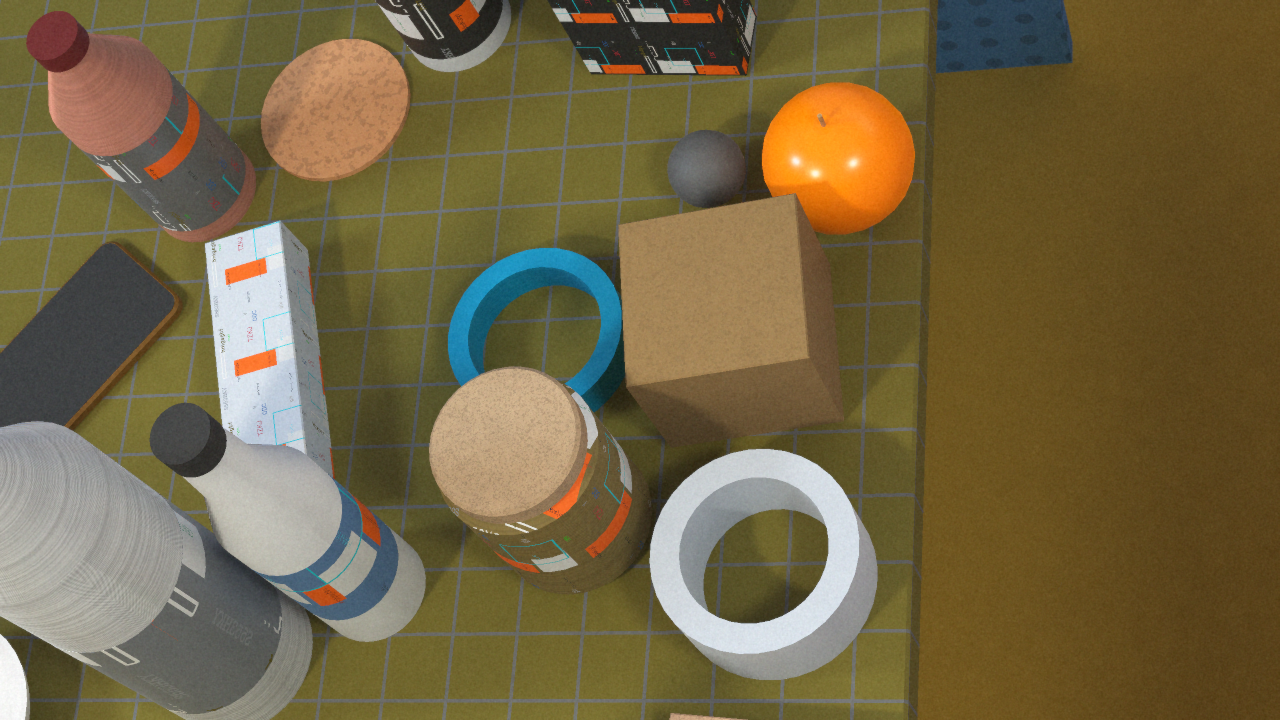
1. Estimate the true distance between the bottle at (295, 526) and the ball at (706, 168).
0.30 m
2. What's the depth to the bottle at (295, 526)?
1.10 m
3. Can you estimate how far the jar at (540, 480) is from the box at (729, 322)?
0.13 m
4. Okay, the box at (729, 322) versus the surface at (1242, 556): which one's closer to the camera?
the box at (729, 322)
